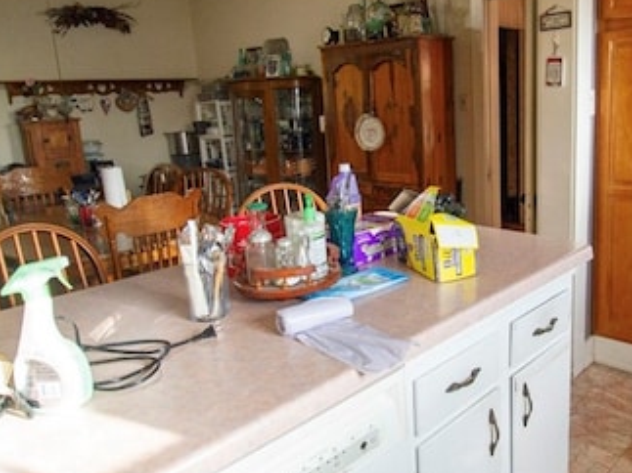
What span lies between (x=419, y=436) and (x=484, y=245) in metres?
0.71

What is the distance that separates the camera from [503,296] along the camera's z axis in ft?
4.57

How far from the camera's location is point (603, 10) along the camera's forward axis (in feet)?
8.08

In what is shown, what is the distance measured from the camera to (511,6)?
3.20 meters

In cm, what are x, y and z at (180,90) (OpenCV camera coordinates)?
(-121, -137, 562)

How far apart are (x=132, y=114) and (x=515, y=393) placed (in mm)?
4606

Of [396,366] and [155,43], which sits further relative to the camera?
[155,43]

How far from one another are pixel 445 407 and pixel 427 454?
11 centimetres

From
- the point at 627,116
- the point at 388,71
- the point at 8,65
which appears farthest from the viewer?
the point at 8,65

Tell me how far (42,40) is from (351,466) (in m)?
4.70

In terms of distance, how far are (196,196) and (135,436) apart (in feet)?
6.21

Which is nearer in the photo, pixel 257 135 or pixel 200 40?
pixel 257 135

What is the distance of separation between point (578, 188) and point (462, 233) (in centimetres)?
145

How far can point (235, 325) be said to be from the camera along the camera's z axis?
1.38 m

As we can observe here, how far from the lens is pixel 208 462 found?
0.93 metres

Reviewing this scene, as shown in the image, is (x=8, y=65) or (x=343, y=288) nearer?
(x=343, y=288)

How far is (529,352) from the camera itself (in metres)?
1.58

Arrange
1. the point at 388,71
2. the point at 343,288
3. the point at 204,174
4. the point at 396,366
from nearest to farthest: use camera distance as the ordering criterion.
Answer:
the point at 396,366, the point at 343,288, the point at 388,71, the point at 204,174

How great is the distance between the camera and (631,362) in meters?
2.76

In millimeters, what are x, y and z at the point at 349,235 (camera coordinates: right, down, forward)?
(104, -5, 1678)

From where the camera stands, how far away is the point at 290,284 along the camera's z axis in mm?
1468

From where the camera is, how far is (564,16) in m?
2.43

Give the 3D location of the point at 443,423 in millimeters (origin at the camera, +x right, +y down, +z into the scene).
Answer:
(302, 434, 1345)
